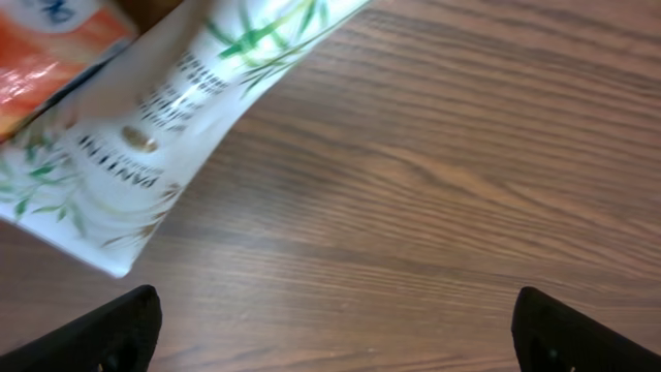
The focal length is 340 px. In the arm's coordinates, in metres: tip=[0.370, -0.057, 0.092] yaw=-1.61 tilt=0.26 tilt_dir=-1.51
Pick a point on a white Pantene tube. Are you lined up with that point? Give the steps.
White Pantene tube: pixel (101, 163)
Going straight down, the gripper lands at: (284, 172)
Gap right in the picture ≈ -0.073 m
Gap up in the picture ≈ 0.025 m
Picture right, in the arm's axes = (cos(yaw), sin(yaw)) = (cos(-1.61), sin(-1.61)) = (-0.039, -0.999)
Picture up, in the arm's axes = (-sin(yaw), cos(yaw)) = (0.999, -0.039)
Move = gap right × picture right + gap up × picture up = -0.073 × (-0.039, -0.999) + 0.025 × (0.999, -0.039) = (0.028, 0.072) m
Target = tip + move = (0.370, -0.057) + (0.028, 0.072) = (0.398, 0.015) m
Length of the move = √(0.028² + 0.072²) = 0.077 m
Lined up (within 0.02 m)? 0.077 ≥ 0.02, so no
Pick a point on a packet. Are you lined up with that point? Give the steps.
Packet: pixel (63, 35)
Going straight down, the gripper lands at: (284, 172)
Gap right in the picture ≈ -0.076 m
Gap up in the picture ≈ 0.069 m
Picture right, in the arm's axes = (cos(yaw), sin(yaw)) = (cos(-1.61), sin(-1.61)) = (-0.039, -0.999)
Picture up, in the arm's axes = (-sin(yaw), cos(yaw)) = (0.999, -0.039)
Move = gap right × picture right + gap up × picture up = -0.076 × (-0.039, -0.999) + 0.069 × (0.999, -0.039) = (0.072, 0.073) m
Target = tip + move = (0.370, -0.057) + (0.072, 0.073) = (0.442, 0.016) m
Length of the move = √(0.072² + 0.073²) = 0.103 m
Lined up (within 0.02 m)? 0.103 ≥ 0.02, so no
